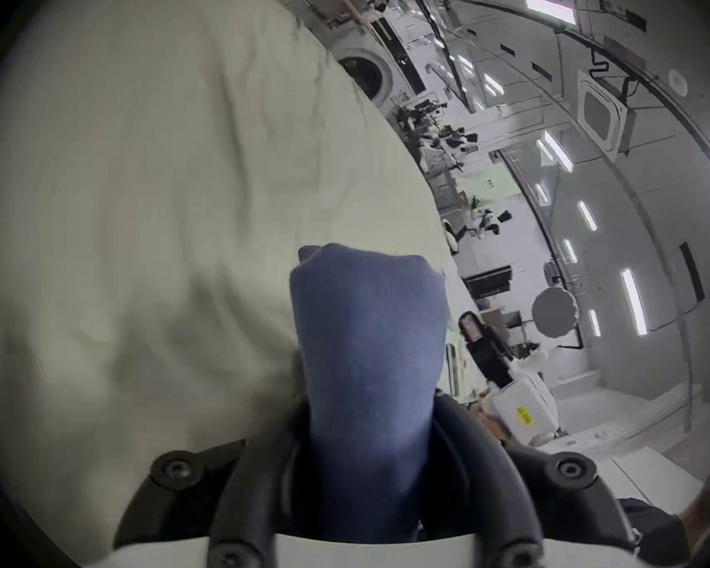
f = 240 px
<question>Of the two, the spot at pixel (323, 142) and the spot at pixel (393, 200), which is closest to the camera?</question>
<answer>The spot at pixel (323, 142).</answer>
<question>What is the distance between the camera and the spot at pixel (446, 150)? Roughly is fine.</question>
<answer>About 385 centimetres.</answer>
<question>Need the farther of the spot at pixel (492, 145) and the spot at pixel (269, 291) from the camera.</question>
<answer>The spot at pixel (492, 145).</answer>
<question>Can you tell me whether the spot at pixel (295, 166) or the spot at pixel (432, 118) is closer to the camera?</question>
<answer>The spot at pixel (295, 166).</answer>
<question>Distance from the spot at pixel (492, 145) to the spot at pixel (295, 166)? Roughly is fine.</question>
<answer>About 781 centimetres.</answer>
